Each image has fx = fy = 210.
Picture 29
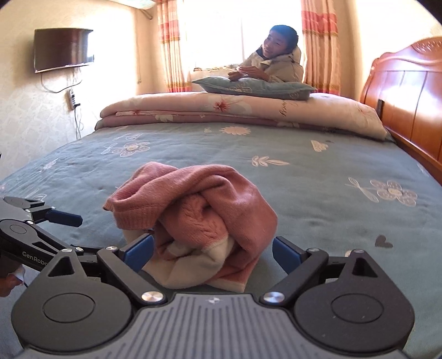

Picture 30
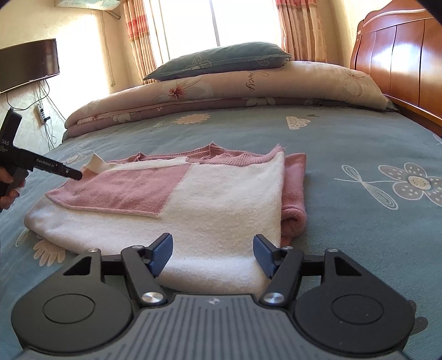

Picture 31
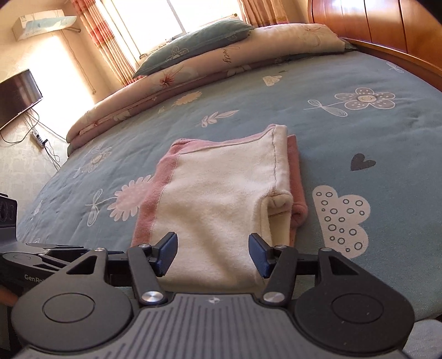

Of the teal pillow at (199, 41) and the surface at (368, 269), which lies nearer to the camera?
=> the surface at (368, 269)
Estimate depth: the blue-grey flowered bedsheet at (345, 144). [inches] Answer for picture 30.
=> about 14.1 inches
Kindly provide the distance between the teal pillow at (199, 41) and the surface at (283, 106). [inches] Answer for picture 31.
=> about 28.3 inches
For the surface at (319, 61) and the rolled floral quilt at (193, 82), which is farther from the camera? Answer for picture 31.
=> the rolled floral quilt at (193, 82)
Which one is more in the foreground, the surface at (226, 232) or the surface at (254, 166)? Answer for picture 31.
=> the surface at (226, 232)
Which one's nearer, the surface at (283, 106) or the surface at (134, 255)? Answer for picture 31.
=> the surface at (134, 255)
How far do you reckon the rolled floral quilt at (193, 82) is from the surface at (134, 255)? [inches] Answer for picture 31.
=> about 40.6 inches
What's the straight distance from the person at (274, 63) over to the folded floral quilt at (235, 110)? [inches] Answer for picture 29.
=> about 16.6 inches
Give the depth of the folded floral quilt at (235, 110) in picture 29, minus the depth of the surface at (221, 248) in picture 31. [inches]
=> 32.6 inches
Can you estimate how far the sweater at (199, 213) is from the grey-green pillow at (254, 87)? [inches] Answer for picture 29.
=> about 39.4 inches
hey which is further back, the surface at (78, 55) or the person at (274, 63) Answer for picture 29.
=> the surface at (78, 55)
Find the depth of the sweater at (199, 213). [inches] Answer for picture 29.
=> about 9.1 inches
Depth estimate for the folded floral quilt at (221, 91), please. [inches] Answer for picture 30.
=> about 30.7 inches
